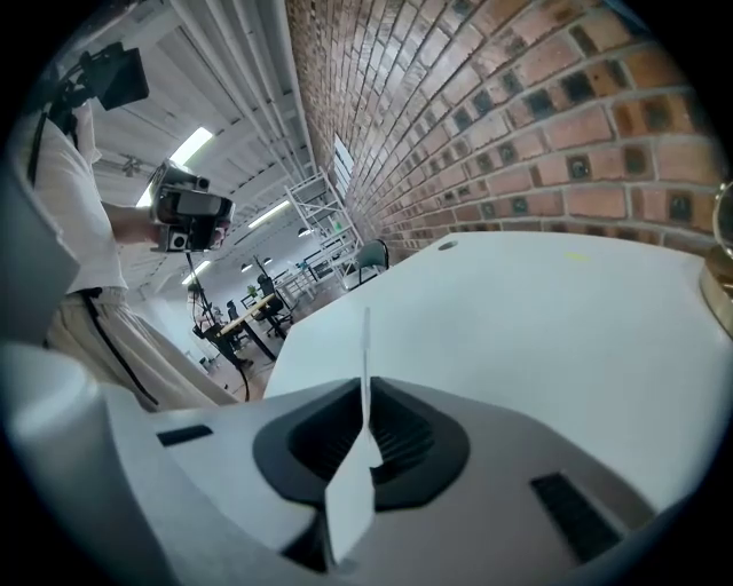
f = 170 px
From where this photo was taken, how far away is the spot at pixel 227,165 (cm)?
196.9cm
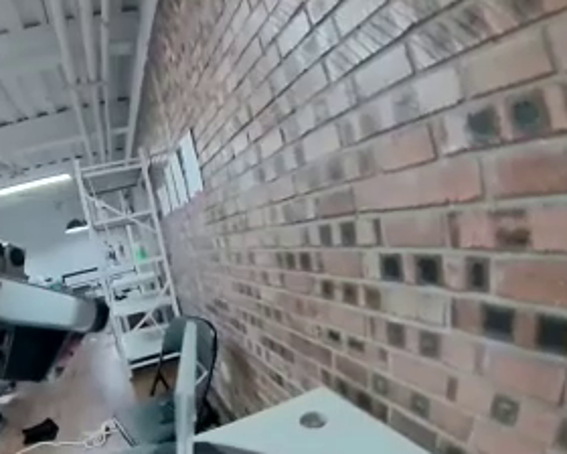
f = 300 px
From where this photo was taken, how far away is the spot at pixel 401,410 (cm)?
53.6cm
